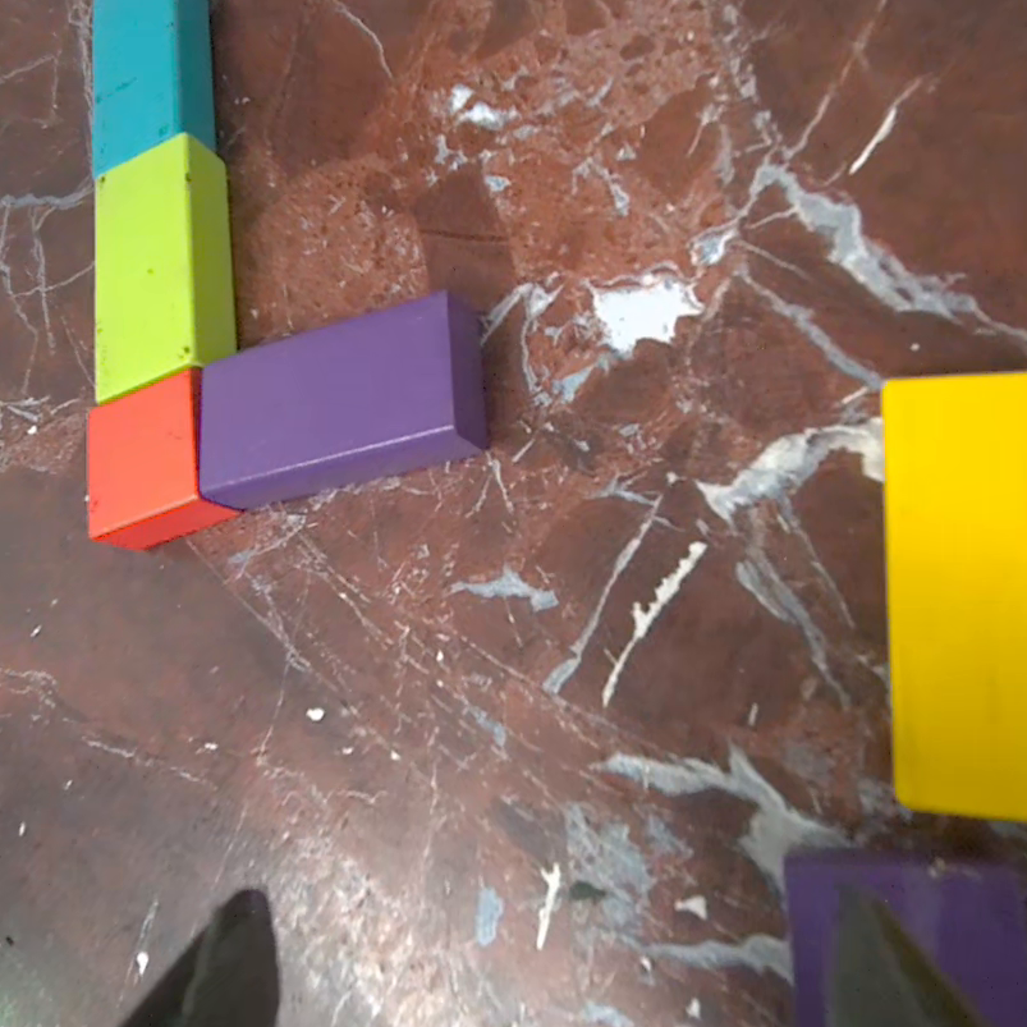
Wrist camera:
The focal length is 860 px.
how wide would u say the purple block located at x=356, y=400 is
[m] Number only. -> 0.031
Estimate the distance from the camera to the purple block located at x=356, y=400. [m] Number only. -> 0.172
